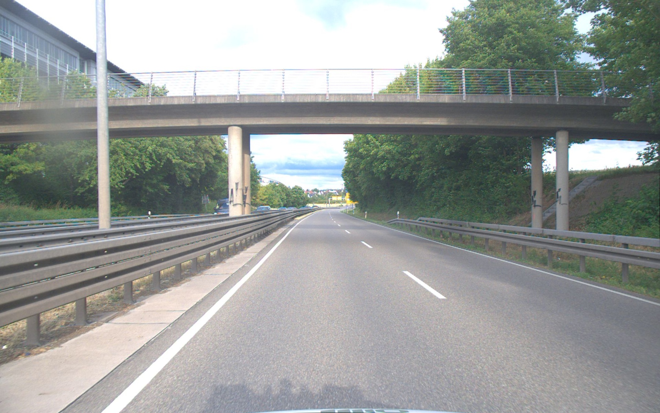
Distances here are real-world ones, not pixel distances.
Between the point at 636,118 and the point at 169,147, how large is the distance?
122ft

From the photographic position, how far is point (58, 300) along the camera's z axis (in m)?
5.94

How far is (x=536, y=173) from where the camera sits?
30810 mm

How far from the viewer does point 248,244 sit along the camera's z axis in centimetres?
2149

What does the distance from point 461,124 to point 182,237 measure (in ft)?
50.8

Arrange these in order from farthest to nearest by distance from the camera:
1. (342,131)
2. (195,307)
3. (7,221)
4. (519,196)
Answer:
(7,221) → (519,196) → (342,131) → (195,307)

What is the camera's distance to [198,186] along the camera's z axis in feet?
252

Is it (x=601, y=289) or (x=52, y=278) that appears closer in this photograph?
(x=52, y=278)

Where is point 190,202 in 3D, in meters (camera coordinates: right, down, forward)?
(-18.10, -0.04, 69.42)

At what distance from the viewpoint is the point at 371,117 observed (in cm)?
2330

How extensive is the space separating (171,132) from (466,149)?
2270 cm

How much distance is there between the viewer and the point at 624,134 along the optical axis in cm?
2569

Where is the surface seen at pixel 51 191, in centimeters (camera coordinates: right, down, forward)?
(-2603, -100, 5092)

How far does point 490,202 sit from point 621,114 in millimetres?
16641

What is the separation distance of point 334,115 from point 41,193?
36595 millimetres

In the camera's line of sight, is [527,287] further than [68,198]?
No

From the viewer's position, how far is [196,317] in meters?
7.67

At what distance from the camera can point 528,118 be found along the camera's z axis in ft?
75.3

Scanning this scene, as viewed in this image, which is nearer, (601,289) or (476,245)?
(601,289)

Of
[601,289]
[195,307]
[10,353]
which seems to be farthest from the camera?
[601,289]

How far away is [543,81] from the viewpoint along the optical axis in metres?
32.3

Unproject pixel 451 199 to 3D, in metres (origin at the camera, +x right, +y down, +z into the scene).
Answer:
(9.09, -0.29, 43.63)

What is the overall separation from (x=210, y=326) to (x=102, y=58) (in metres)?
5.08
